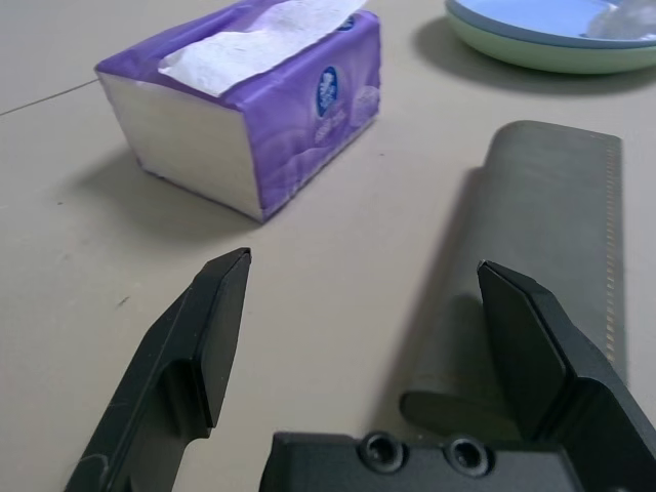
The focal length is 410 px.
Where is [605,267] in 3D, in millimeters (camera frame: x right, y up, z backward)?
(102, -7, -146)

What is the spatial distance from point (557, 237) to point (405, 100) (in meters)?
0.168

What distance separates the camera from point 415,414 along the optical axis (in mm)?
125

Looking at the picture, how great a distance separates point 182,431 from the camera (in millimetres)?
84

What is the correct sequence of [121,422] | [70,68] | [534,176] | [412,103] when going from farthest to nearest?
1. [70,68]
2. [412,103]
3. [534,176]
4. [121,422]

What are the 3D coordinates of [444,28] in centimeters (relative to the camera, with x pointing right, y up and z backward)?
(11.2, 21.0, -38.1)

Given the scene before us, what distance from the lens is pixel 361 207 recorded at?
0.682 feet

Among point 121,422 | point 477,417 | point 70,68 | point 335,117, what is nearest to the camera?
point 121,422

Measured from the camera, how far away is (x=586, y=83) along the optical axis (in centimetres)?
29.4

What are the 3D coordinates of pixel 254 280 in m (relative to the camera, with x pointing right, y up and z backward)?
(-0.032, -0.014, -0.178)

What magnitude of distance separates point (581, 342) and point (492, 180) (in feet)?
0.372

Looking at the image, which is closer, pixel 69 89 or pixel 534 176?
pixel 534 176

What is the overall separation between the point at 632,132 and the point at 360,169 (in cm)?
17.4

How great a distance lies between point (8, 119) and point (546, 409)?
0.366 metres

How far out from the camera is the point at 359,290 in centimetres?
17.2

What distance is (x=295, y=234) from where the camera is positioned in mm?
197

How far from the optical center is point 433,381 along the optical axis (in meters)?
0.118

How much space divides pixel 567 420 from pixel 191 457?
109mm

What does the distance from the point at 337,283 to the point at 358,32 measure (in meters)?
0.134

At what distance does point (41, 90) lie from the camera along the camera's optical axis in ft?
1.035

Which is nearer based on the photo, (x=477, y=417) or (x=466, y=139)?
(x=477, y=417)

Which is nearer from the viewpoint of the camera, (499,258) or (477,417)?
(477,417)

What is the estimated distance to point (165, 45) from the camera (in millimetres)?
191
